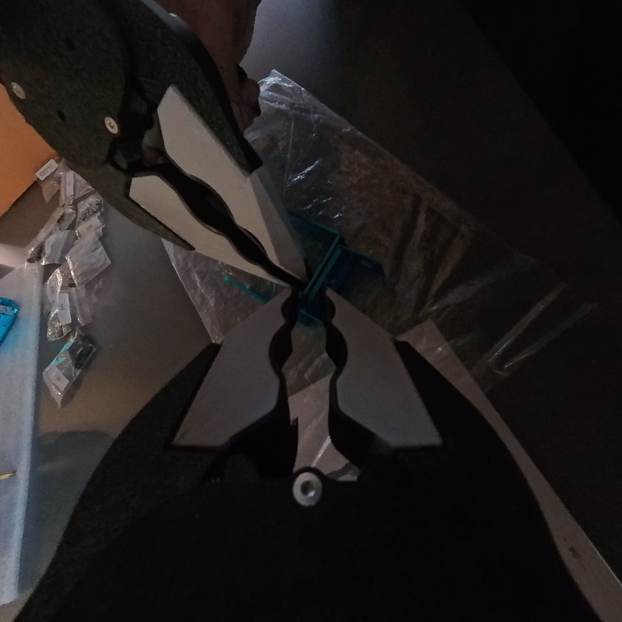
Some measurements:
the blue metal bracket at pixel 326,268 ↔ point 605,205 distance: 13.8 cm
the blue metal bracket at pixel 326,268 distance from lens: 14.6 cm
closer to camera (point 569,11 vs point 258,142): point 569,11
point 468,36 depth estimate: 18.3 cm
